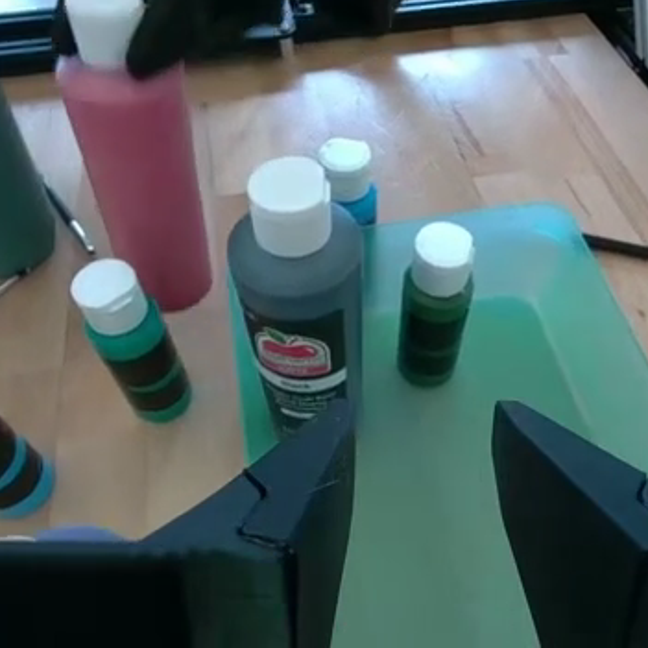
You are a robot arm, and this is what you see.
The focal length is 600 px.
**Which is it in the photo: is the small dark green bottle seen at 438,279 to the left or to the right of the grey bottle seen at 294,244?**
right

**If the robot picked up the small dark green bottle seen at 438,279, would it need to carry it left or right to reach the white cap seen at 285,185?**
left

